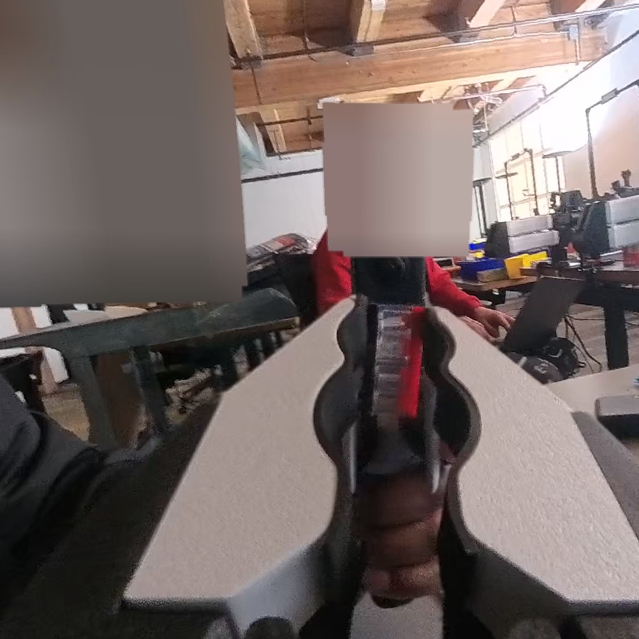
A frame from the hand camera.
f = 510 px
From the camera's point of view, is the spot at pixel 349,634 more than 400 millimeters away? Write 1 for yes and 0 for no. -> 0
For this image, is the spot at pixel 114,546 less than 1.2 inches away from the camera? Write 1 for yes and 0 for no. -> 0
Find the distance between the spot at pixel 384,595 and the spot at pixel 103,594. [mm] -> roughly 195 millimeters
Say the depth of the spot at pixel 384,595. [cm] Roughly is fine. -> Maybe 23 centimeters.
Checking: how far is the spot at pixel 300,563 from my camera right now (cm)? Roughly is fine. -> Somewhere near 7 centimeters.
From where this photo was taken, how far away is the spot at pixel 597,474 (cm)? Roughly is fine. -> That's 7 centimeters.
